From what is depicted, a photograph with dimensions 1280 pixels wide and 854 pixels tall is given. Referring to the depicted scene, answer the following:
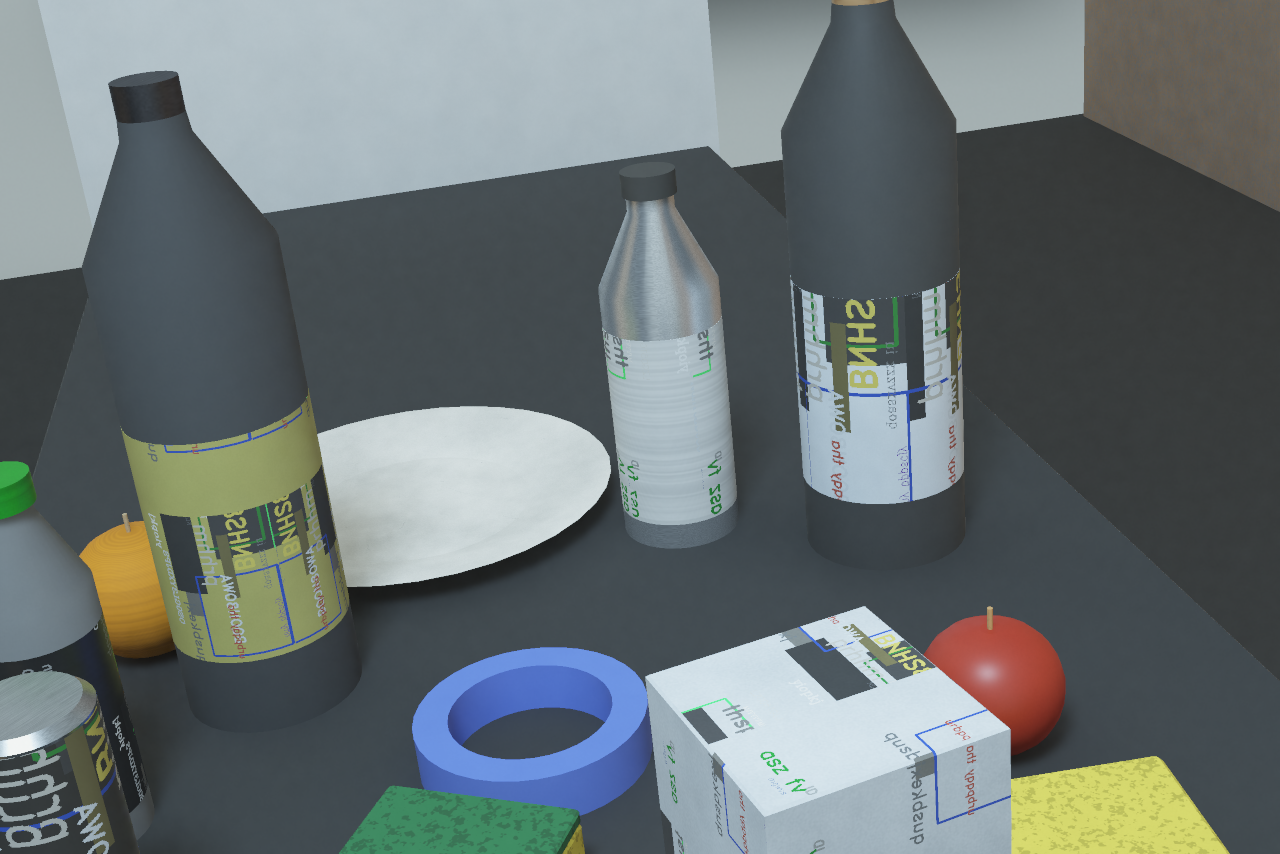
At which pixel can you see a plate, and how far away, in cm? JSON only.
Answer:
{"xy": [454, 488], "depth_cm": 103.4}

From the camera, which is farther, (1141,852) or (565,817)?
(565,817)

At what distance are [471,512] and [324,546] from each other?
0.665ft

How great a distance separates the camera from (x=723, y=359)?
921 mm

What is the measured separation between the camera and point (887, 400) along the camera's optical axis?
2.806 ft

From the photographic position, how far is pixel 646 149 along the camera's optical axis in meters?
1.739

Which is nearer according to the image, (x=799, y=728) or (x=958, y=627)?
(x=799, y=728)

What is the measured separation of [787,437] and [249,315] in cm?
42.4

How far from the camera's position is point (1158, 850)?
61.0cm

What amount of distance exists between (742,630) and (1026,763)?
0.176m

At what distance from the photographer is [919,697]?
1.407 ft

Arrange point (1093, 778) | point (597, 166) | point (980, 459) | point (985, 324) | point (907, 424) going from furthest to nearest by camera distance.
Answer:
point (985, 324) > point (597, 166) > point (980, 459) > point (907, 424) > point (1093, 778)

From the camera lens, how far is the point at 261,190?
65.86 inches

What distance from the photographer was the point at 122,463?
1132 millimetres

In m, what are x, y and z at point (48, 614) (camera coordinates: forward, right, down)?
(0.685, -0.243, 0.077)

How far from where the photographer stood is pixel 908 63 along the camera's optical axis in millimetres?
811

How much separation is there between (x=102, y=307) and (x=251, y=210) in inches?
3.08

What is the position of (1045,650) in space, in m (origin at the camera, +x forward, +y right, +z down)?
(0.718, 0.175, 0.096)
